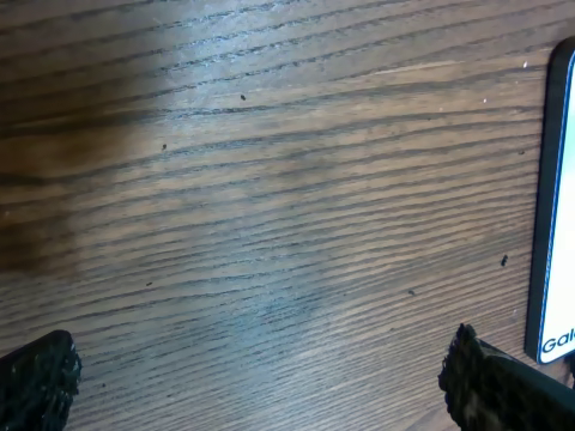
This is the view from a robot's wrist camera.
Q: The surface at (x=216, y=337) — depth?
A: 134 millimeters.
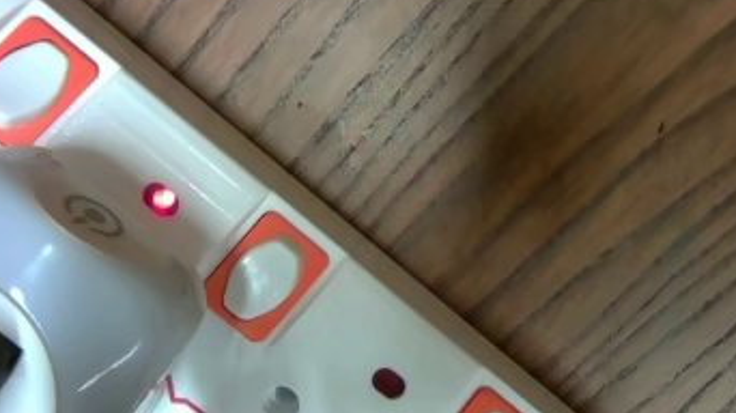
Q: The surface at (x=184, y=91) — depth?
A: 153 millimeters.
